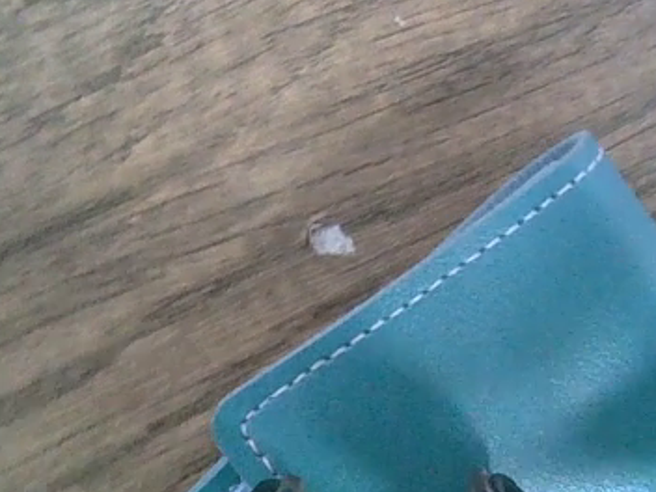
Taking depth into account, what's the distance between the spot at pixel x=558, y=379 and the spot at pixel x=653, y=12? Roughly 2.8 in in a straight line.
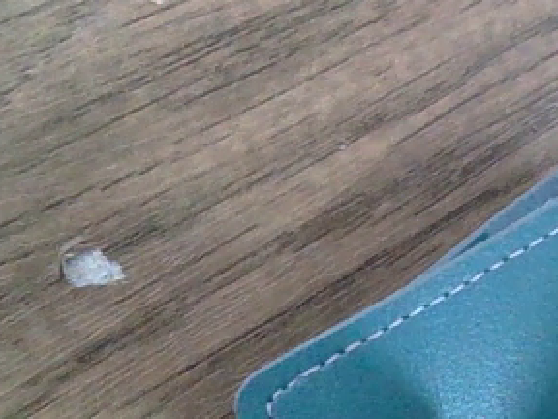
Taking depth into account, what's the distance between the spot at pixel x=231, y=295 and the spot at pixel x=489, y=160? Roughly 1.8 in in a straight line.
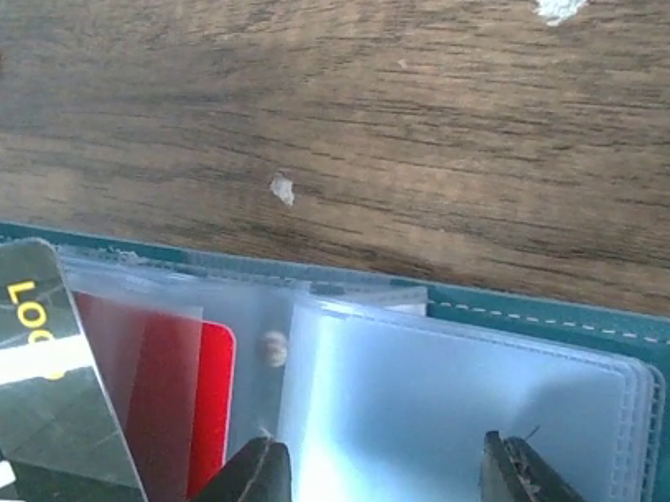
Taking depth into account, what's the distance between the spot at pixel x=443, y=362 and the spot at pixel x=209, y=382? Roughly 1.6 in in a straight line.
